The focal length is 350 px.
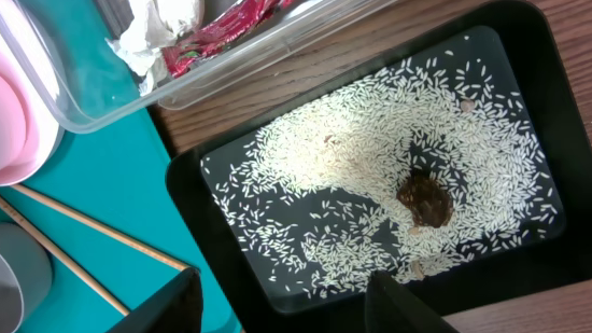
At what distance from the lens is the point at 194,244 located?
324 millimetres

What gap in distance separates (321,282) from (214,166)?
139mm

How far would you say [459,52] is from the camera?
0.245 meters

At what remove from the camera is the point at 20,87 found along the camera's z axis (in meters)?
0.310

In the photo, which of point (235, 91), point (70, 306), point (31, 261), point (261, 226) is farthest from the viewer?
point (70, 306)

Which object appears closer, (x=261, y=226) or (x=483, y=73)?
(x=483, y=73)

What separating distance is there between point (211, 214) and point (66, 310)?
22.7 centimetres

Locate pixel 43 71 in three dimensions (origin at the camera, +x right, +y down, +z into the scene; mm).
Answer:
(-146, -55, 193)

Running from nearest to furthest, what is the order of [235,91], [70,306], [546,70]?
[546,70]
[235,91]
[70,306]

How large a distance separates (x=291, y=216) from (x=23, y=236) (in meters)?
0.284

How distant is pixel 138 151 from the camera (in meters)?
0.310

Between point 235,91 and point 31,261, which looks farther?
point 31,261

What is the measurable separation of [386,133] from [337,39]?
79 millimetres

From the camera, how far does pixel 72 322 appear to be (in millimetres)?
380

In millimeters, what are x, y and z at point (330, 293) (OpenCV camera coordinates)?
(31, 113, 313)

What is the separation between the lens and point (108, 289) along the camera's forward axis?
357 mm

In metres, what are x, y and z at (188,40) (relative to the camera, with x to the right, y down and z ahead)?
(-0.074, -0.087, 0.237)

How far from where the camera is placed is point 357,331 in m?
0.287

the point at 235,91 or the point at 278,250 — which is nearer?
the point at 235,91

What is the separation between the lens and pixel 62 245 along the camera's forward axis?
353 mm

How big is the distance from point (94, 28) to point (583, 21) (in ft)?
1.150

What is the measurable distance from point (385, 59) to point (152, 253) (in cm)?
27.1

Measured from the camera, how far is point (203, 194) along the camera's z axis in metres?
0.302
